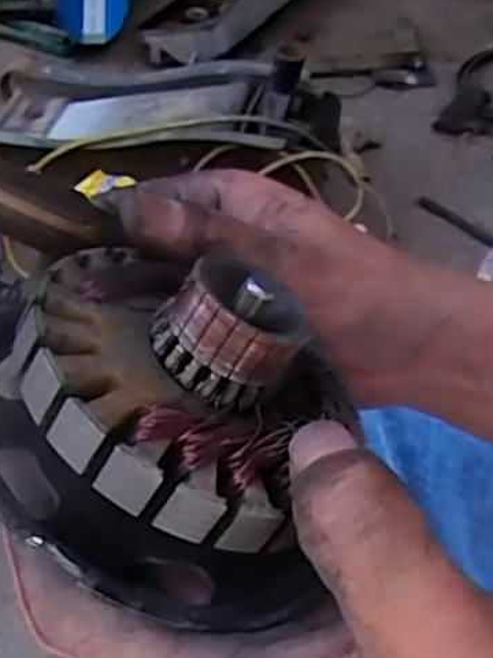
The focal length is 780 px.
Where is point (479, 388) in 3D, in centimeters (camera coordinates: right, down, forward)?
(8.3, 2.1, 28.1)

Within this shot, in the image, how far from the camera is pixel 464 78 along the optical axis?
1.372 m

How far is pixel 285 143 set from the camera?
1051 mm

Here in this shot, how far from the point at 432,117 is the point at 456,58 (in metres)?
0.184

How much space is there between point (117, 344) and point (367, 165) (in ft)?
3.499

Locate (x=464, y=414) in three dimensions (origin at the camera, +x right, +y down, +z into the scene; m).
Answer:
(0.080, 0.031, 0.292)

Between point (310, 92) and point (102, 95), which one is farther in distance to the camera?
point (102, 95)

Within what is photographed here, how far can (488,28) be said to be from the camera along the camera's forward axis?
147.9cm

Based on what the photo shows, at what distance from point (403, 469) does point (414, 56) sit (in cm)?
111.2

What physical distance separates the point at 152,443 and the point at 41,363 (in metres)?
0.029

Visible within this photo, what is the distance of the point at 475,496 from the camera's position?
42.7cm

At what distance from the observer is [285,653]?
157 mm

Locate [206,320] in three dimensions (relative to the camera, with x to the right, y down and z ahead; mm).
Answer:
(-9, -2, 172)

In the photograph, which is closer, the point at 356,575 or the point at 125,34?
the point at 356,575

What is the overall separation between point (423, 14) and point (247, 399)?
151.5 centimetres

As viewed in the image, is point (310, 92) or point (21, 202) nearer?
point (21, 202)

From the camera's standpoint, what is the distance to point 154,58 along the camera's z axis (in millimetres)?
1403

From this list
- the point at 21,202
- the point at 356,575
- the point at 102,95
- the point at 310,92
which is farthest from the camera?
the point at 102,95

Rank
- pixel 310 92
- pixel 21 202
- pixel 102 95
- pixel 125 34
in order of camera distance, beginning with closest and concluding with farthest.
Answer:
pixel 21 202
pixel 310 92
pixel 102 95
pixel 125 34

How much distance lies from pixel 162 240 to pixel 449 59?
4.416 ft

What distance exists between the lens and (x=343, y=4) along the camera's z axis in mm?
1552

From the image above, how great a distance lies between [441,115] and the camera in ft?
4.242

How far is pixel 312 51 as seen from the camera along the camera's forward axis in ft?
4.530
